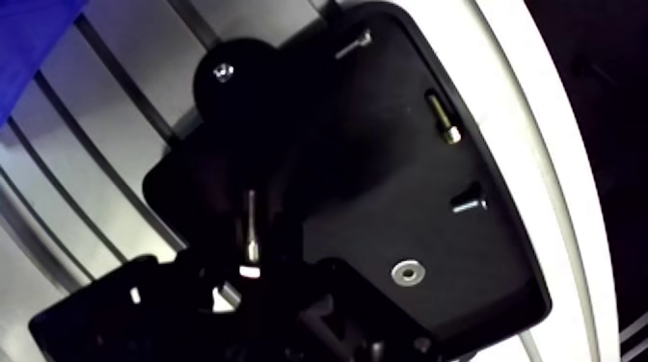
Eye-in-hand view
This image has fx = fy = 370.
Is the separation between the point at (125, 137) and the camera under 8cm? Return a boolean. False
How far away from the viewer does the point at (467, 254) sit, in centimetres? 18.4
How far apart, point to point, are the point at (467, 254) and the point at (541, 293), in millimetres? 57
